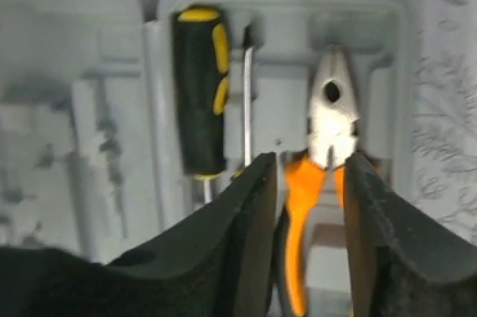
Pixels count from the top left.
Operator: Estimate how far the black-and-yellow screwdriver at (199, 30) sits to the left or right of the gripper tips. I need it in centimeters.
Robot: left by 5.1 centimeters
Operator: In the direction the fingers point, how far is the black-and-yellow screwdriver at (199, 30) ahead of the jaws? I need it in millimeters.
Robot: 93 millimeters
